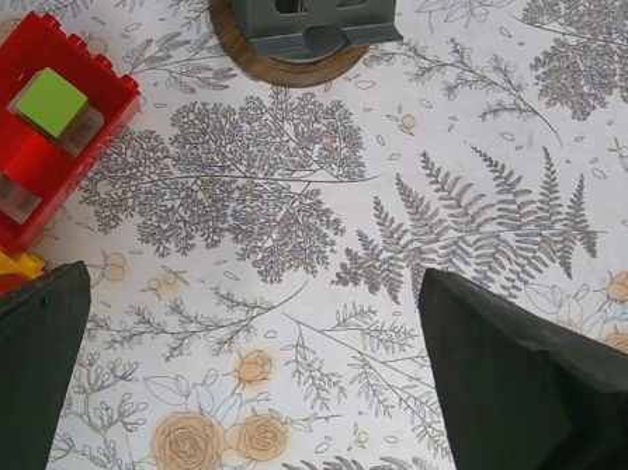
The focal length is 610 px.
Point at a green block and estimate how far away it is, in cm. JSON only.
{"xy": [51, 100], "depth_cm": 29.2}
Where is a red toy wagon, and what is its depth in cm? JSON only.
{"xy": [13, 139], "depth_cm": 29.4}
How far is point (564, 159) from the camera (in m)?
0.347
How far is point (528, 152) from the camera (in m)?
0.345
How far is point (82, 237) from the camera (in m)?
0.323
